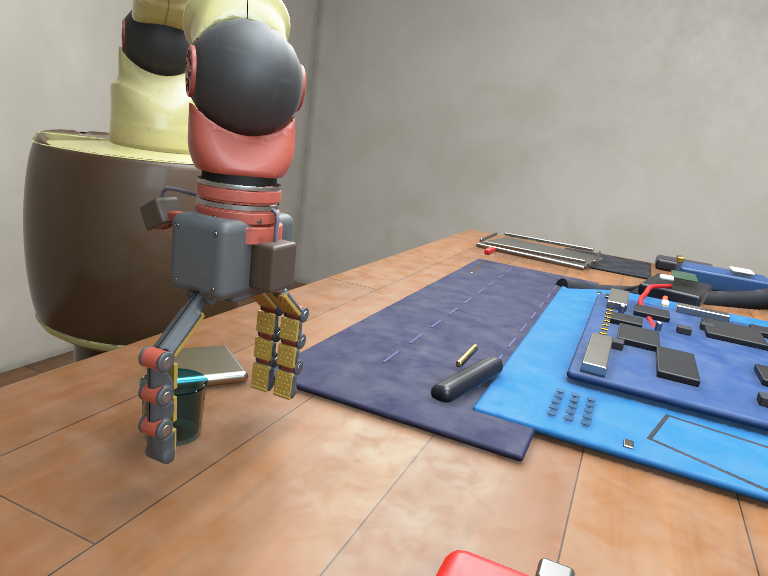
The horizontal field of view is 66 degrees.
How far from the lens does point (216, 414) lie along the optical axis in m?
0.575

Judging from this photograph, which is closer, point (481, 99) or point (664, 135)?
point (664, 135)

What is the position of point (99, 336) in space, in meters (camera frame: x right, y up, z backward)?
(-0.482, -0.082, -0.994)

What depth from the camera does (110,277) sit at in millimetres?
953

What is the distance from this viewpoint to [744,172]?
2876 mm

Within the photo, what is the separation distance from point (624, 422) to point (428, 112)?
3.052m

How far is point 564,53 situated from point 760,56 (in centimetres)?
90.0

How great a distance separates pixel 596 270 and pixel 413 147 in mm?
2122

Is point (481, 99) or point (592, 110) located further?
point (481, 99)

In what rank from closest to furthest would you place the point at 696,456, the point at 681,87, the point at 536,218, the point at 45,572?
1. the point at 45,572
2. the point at 696,456
3. the point at 681,87
4. the point at 536,218

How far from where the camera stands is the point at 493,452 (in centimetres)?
56.6

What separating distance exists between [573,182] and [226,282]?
10.063ft

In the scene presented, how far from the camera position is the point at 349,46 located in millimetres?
3583

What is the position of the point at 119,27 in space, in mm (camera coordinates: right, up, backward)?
(-1069, 1053, -2370)

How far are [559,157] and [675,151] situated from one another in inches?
22.43

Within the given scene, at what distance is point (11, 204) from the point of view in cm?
212.0

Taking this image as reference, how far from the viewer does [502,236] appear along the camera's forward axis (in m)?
2.018

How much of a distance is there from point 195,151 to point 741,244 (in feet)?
10.415

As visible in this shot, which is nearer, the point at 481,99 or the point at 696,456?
the point at 696,456

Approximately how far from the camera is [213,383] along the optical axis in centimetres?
62.9

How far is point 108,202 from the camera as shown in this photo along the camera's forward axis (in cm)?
92.6

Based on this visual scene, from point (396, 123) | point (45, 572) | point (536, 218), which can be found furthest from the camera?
point (396, 123)

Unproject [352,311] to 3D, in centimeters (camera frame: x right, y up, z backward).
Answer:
(-5.2, -3.8, -96.0)
